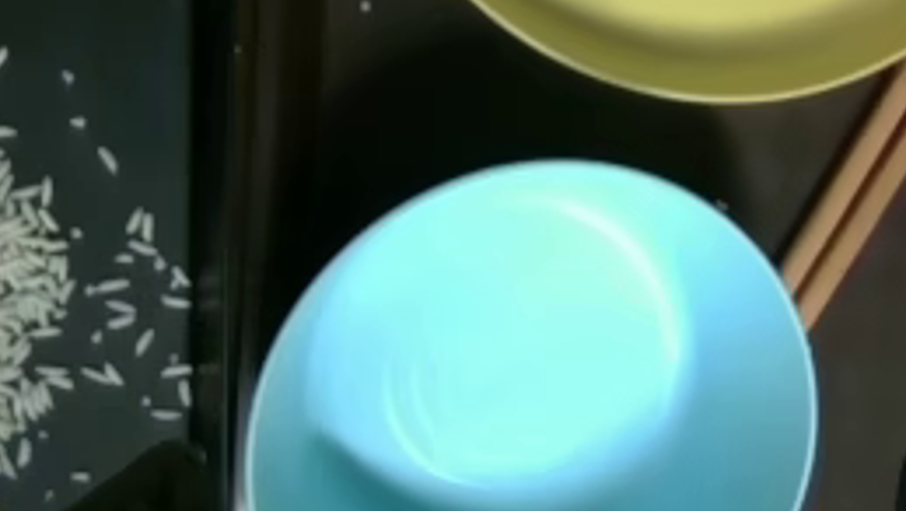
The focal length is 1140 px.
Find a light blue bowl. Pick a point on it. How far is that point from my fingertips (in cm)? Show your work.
Where the fingertips would meet: at (543, 500), depth ~ 9.5 cm
Light blue bowl: at (526, 460), depth ~ 27.8 cm
Forward = object depth - fingertip depth = 27.8 - 9.5 = 18.3 cm
Right of the fingertips ~ -0.6 cm
Down from the fingertips ~ 5.5 cm
Total distance = sqrt(forward**2 + right**2 + down**2) = sqrt(18.3**2 + (-0.6)**2 + 5.5**2) = 19.1 cm
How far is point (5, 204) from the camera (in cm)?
24.2
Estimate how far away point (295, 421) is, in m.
0.248
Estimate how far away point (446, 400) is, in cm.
27.1
